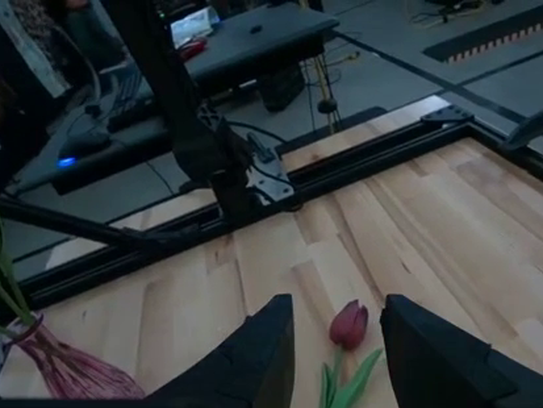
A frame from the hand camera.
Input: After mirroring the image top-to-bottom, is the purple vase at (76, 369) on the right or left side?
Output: left
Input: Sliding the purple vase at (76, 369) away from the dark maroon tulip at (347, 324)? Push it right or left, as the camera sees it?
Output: left
